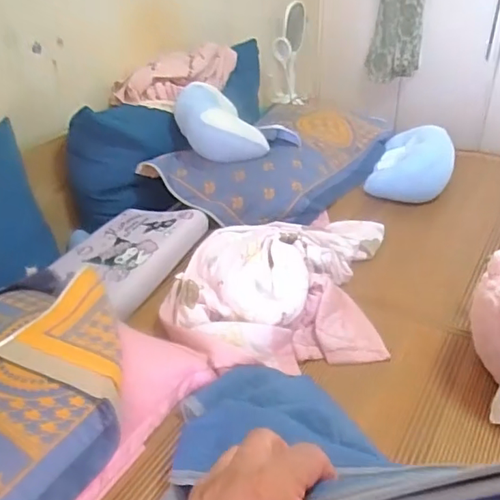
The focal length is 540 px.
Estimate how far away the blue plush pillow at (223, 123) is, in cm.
145.6
